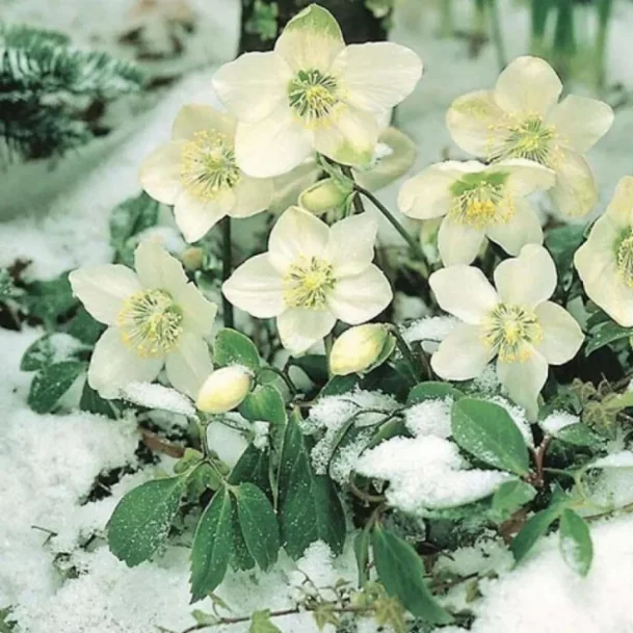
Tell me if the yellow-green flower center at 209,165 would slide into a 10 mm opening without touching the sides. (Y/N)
N.
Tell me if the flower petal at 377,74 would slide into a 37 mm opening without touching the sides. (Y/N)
Y.
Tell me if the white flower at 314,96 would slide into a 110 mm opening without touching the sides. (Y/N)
Y.
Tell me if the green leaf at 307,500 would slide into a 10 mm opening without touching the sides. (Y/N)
N.
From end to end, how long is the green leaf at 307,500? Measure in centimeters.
4.8 cm.
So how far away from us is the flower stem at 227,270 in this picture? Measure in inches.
24.8 in.
